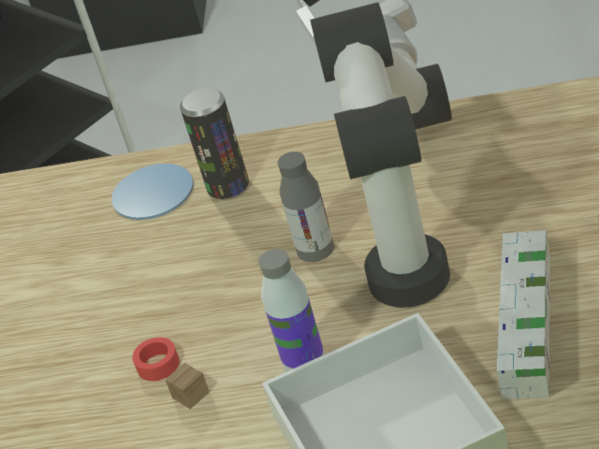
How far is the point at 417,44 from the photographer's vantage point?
3252mm

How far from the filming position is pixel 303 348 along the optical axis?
4.923ft

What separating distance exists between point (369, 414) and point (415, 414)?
0.152 ft

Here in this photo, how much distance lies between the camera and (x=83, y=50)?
11.525ft

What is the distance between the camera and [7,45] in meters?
2.415

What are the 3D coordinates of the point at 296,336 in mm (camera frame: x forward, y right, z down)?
(1488, -3, 112)

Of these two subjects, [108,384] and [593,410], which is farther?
[108,384]

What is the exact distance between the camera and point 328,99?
3.165 m

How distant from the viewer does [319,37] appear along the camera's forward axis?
1514mm

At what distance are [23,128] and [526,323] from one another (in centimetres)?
126.2

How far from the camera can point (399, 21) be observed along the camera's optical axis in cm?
180.5

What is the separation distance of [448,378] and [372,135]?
0.252 metres

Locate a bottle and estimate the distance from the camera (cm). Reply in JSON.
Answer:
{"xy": [288, 311], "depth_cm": 146.6}

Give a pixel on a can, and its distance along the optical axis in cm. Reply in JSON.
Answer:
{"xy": [214, 143], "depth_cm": 172.5}

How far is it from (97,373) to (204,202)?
0.286 m

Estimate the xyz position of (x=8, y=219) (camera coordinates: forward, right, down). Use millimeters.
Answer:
(1848, -362, -6)

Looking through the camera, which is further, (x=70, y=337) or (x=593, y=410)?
(x=70, y=337)

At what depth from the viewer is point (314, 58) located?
3.297 m

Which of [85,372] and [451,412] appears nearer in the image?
[451,412]
